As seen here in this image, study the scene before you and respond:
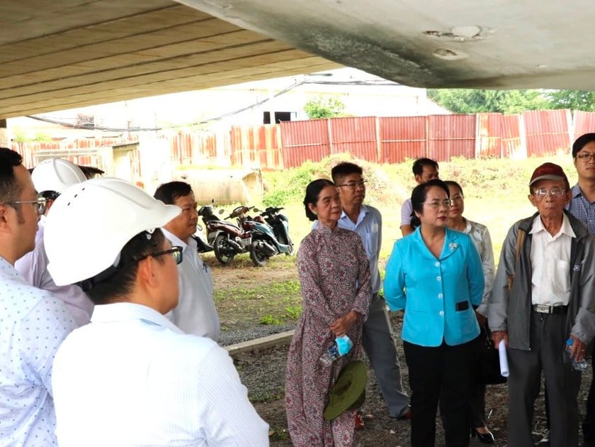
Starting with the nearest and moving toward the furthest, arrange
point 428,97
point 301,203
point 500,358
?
point 500,358
point 301,203
point 428,97

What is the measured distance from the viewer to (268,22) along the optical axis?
81.2 inches

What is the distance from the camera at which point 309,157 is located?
2638 cm

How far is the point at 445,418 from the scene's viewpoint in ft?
15.2

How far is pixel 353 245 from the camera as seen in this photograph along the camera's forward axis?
195 inches

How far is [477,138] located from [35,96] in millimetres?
18067

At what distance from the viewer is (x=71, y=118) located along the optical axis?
112 feet

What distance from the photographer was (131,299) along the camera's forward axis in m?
1.78

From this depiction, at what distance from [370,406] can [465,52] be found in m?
4.42

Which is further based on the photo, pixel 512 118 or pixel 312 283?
pixel 512 118

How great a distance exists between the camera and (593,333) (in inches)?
168

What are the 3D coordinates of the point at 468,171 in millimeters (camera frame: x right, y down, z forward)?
(5181, -1577, 23636)

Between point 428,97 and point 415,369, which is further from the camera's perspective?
point 428,97

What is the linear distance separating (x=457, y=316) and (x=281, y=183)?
19.9m

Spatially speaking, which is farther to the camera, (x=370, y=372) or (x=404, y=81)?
(x=370, y=372)

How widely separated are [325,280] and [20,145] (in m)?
23.9

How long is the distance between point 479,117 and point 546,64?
24925mm

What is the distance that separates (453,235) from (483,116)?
22483 millimetres

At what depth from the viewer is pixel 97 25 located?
19.7 feet

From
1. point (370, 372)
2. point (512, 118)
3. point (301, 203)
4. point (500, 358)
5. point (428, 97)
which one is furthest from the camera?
point (428, 97)

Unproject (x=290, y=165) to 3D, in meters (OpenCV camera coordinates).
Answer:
(-0.25, -1.97, 26.61)

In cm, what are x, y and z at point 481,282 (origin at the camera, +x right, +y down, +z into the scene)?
(111, 36, 471)

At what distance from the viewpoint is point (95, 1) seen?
206 inches
